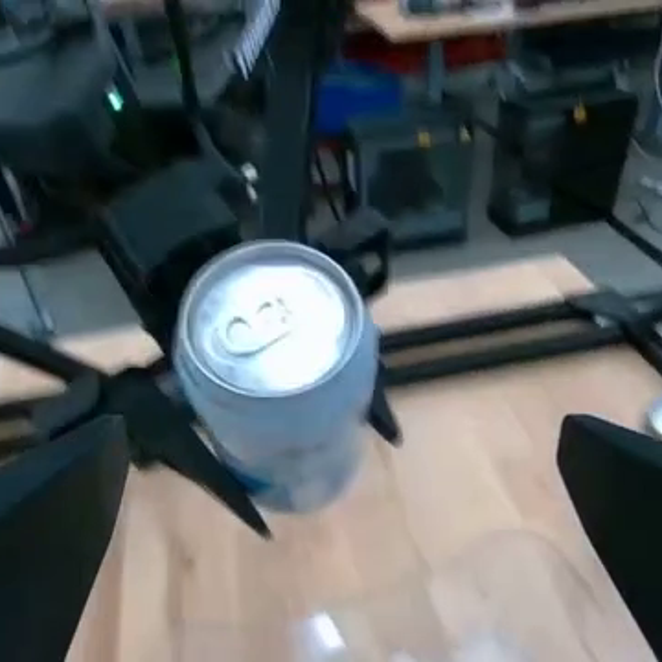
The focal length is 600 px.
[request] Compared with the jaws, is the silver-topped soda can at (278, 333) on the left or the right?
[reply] left
